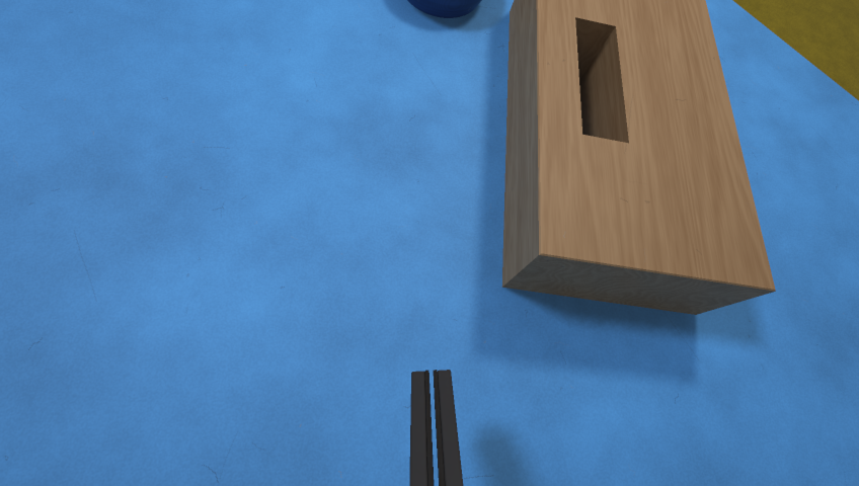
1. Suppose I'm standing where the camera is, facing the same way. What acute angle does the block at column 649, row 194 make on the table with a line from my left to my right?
roughly 85°
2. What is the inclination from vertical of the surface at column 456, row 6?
roughly 13°
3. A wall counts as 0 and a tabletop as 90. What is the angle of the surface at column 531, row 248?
roughly 0°
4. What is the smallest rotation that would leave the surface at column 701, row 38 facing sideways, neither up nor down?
roughly 90°
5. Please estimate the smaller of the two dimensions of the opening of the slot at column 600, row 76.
roughly 2 cm
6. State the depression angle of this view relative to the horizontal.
roughly 66°
